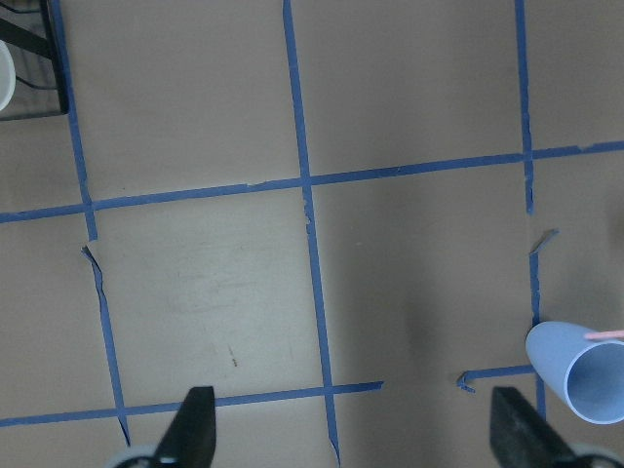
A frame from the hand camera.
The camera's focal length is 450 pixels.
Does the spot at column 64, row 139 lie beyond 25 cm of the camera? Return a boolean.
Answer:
true
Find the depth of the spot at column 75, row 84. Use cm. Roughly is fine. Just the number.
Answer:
48
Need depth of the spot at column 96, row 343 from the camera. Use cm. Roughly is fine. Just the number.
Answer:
51
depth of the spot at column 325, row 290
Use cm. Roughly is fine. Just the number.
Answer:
50
